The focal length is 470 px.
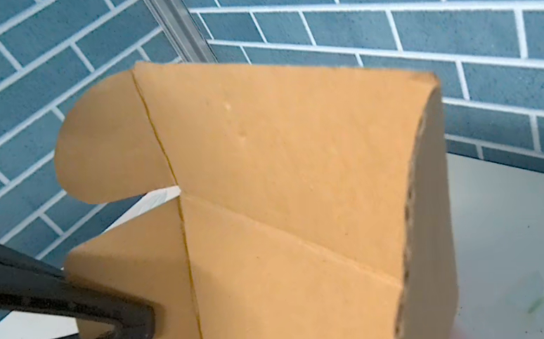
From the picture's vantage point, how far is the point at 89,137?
0.716 ft

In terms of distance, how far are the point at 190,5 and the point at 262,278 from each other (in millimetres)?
585

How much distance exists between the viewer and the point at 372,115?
4.53 inches

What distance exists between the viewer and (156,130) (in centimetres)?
21.6

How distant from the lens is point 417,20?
402 millimetres

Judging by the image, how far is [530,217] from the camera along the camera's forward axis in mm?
337

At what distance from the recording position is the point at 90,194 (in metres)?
0.228

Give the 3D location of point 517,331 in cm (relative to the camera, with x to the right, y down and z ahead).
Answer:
(16.1, 9.9, 27.6)

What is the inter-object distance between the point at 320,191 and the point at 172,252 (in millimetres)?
109

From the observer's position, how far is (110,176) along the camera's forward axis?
224mm

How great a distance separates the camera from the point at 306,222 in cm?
15.2

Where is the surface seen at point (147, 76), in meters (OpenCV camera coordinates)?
(-0.043, -0.031, 0.204)

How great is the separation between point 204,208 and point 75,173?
0.055 m

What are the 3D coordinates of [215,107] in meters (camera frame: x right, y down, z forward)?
(-0.017, -0.018, 0.176)

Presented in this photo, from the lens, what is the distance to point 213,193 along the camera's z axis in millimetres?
198

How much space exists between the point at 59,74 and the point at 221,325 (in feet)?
1.769

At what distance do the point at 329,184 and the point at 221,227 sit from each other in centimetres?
7.4
